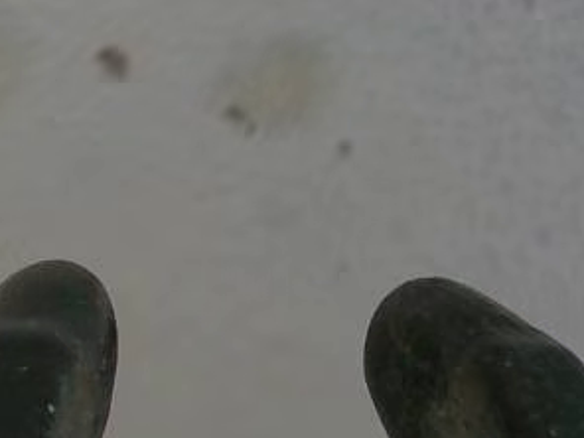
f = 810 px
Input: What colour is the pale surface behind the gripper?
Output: Light grey or off-white
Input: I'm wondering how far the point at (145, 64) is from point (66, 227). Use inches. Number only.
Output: 2.3
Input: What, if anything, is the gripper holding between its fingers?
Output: The gripper isn't holding anything.
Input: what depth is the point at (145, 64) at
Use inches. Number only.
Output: 8.8
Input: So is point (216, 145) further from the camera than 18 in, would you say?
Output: no
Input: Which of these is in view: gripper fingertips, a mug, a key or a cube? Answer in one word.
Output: Fingertips
